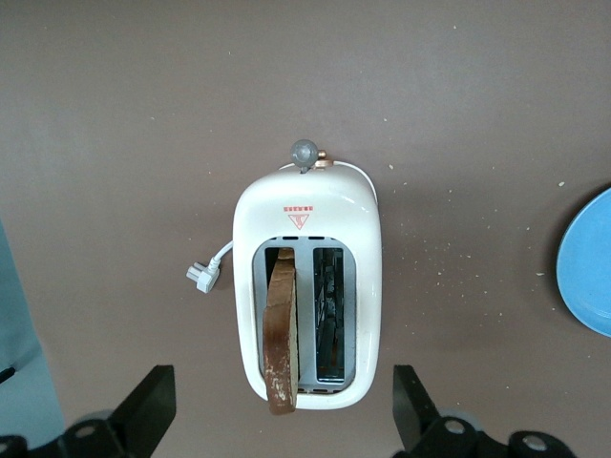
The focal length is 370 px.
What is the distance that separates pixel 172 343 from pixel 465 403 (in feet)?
1.38

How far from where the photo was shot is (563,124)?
1.340 ft

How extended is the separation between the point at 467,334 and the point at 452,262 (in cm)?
10.1

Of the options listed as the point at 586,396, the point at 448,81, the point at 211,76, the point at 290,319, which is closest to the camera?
the point at 290,319

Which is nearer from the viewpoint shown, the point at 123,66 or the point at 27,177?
the point at 123,66

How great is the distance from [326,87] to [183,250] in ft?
0.91

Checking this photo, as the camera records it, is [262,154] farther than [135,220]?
No

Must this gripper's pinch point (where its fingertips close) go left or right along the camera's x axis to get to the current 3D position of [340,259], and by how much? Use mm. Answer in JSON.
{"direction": "right", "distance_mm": 37}

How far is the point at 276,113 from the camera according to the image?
0.44m

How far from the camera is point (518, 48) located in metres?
0.40

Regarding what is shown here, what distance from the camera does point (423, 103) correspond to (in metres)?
0.42

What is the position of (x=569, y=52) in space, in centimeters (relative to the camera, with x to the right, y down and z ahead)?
(27.8, -19.4, 39.2)

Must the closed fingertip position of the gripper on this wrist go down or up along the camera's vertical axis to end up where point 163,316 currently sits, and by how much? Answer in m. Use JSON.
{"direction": "down", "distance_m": 0.056}

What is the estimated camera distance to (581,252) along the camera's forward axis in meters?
0.43

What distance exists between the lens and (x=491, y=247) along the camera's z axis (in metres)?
0.45

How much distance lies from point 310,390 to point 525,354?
311 millimetres

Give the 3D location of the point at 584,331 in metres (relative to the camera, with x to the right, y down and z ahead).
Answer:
(0.347, 0.124, 0.461)

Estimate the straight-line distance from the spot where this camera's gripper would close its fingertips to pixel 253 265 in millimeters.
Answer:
163

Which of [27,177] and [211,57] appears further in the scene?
[27,177]

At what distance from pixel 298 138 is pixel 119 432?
0.38 metres

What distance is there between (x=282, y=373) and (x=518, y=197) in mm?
347

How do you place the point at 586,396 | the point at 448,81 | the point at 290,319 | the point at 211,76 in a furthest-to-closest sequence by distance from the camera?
the point at 586,396 → the point at 211,76 → the point at 448,81 → the point at 290,319

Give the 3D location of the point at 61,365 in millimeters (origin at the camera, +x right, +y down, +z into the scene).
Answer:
(-383, 206, 568)

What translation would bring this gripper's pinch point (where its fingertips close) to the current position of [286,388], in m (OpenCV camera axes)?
(-0.005, 0.050, 0.102)

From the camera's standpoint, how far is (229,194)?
0.47 meters

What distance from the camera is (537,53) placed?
0.40 meters

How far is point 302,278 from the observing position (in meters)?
0.32
